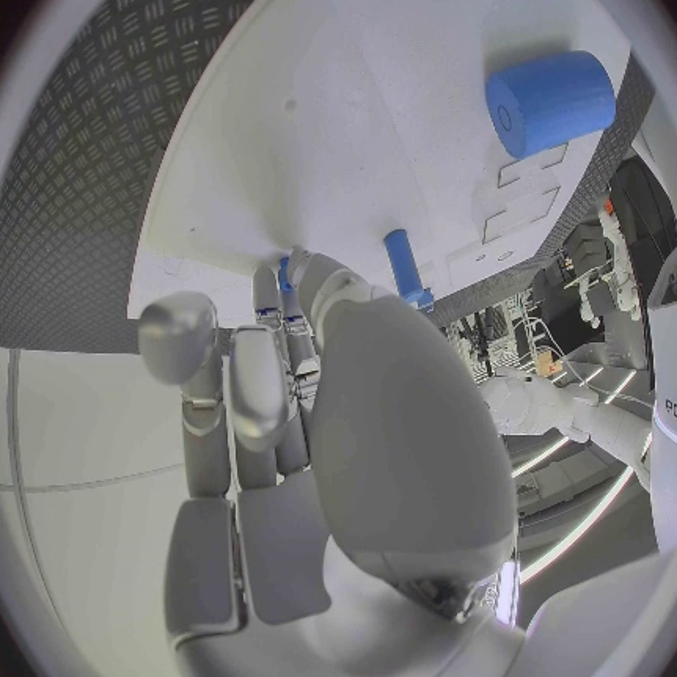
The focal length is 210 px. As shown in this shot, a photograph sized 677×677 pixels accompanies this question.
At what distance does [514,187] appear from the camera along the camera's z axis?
0.319ft

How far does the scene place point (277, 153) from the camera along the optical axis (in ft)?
0.227

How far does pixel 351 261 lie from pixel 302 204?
0.064 metres

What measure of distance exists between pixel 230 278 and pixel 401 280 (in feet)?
0.397

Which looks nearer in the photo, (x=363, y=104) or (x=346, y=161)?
(x=363, y=104)

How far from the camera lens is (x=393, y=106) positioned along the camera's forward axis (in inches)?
2.61

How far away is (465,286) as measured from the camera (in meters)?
0.292

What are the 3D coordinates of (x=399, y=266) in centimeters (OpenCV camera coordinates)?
(3.8, -3.7, 12.6)

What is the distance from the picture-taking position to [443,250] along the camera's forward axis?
182mm

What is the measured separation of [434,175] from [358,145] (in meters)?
0.054

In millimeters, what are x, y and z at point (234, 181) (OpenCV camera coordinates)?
(-44, -52, 72)

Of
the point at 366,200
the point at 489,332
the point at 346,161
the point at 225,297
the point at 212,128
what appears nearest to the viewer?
the point at 212,128

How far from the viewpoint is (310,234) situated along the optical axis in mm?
117

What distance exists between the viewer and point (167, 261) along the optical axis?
0.102 m

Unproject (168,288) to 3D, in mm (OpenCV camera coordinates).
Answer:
(-126, -30, 125)

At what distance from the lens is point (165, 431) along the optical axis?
0.720 m

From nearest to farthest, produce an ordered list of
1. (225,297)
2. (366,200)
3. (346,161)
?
(346,161) < (366,200) < (225,297)

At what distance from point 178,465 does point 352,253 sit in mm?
1066

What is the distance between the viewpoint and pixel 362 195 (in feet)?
0.339

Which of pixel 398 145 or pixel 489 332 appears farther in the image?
pixel 489 332

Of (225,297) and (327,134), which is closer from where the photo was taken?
(327,134)

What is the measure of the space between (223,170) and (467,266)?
10.28 inches
